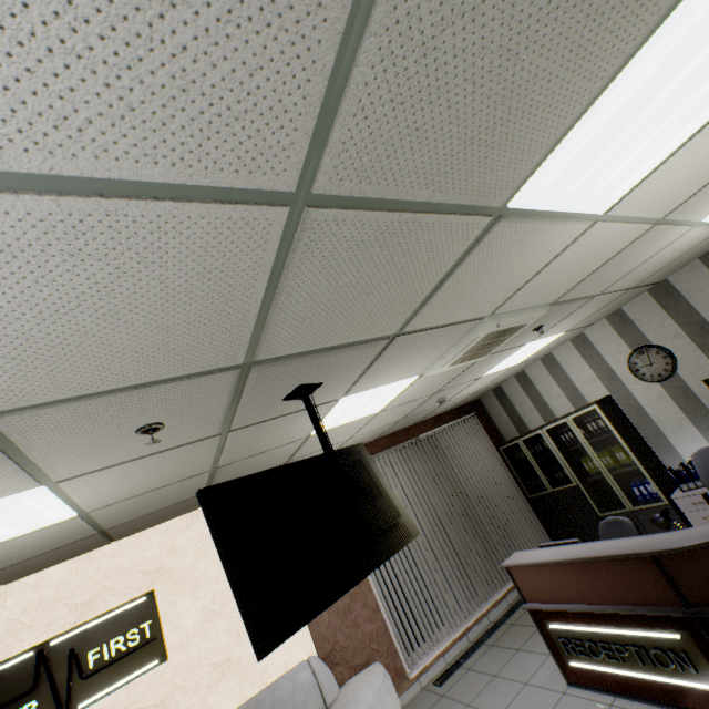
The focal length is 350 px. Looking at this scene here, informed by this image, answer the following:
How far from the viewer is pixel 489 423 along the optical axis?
7.88 meters

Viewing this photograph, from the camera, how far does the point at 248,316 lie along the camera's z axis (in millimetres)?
1460

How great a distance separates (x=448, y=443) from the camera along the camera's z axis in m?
7.03

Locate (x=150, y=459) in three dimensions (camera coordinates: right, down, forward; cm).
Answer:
(-138, 71, 239)

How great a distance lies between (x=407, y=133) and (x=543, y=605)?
14.8 ft

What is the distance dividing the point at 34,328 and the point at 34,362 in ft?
0.63

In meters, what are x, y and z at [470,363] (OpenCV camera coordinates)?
(1.40, 0.11, 4.27)

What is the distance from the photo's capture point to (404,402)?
4621 millimetres

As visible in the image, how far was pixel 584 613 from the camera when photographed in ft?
10.9

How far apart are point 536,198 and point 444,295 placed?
0.69 meters

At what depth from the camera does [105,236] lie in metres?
0.90

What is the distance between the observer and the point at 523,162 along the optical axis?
4.47 feet

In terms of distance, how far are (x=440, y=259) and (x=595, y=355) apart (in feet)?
18.2

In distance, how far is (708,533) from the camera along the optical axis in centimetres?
258

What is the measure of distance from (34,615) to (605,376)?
8213 millimetres

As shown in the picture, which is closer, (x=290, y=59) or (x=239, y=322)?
(x=290, y=59)

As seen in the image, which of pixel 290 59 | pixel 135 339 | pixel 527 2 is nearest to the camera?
pixel 290 59

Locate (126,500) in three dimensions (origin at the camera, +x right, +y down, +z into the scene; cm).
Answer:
(-192, 123, 300)

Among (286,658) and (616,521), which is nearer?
(616,521)

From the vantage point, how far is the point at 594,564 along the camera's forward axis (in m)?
3.17

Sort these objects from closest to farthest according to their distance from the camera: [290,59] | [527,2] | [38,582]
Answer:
[290,59] < [527,2] < [38,582]

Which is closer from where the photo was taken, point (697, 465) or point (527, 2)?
point (527, 2)

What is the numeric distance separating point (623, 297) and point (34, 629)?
26.3 ft
